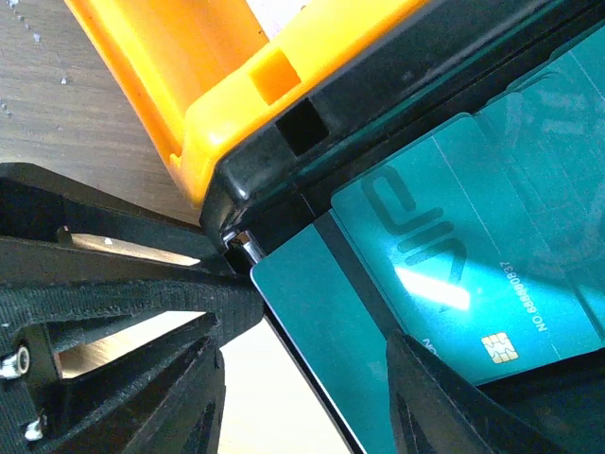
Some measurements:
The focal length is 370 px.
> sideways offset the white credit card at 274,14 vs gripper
Left 1 cm
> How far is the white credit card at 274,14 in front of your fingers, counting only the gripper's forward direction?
7 cm
